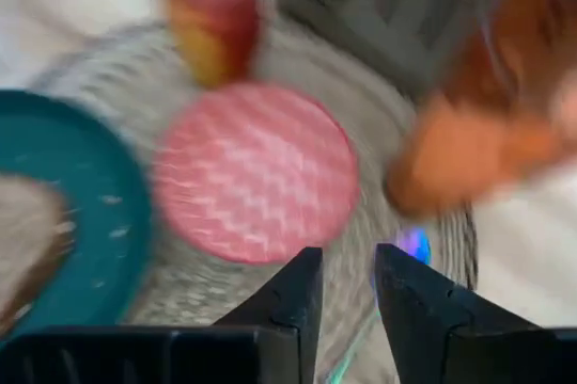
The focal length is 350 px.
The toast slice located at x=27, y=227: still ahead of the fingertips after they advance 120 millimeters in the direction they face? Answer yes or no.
no
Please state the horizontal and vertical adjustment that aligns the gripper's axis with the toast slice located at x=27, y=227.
Shift 19.2 centimeters to the left and 3.9 centimeters down.
